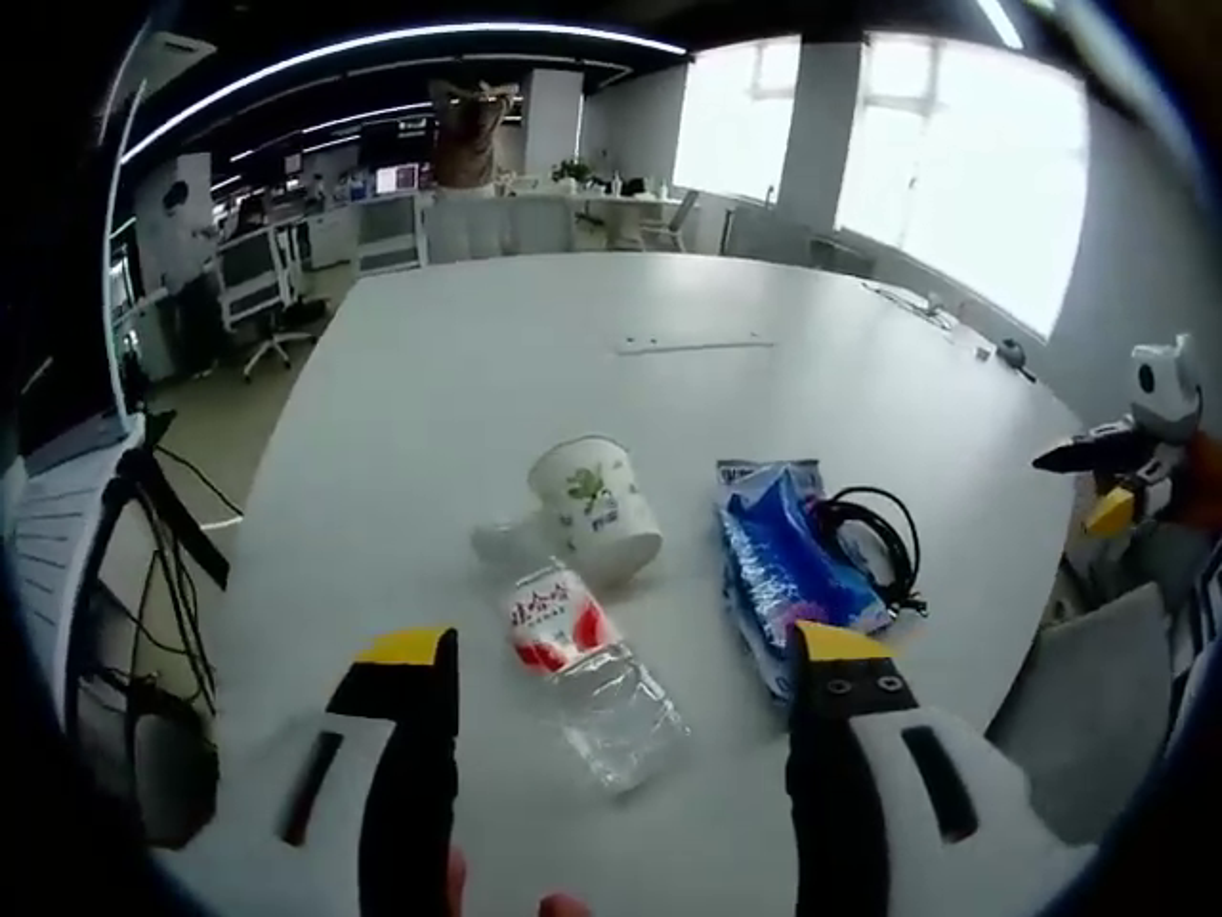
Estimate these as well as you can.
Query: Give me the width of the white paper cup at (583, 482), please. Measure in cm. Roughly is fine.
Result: 6 centimeters
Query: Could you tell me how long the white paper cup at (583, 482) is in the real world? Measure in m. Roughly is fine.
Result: 0.10 meters
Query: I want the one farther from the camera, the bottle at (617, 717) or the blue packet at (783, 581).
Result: the blue packet
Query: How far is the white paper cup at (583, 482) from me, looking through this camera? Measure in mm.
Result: 253 millimeters
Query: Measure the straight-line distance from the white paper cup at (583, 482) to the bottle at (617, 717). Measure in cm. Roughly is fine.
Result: 14 centimeters
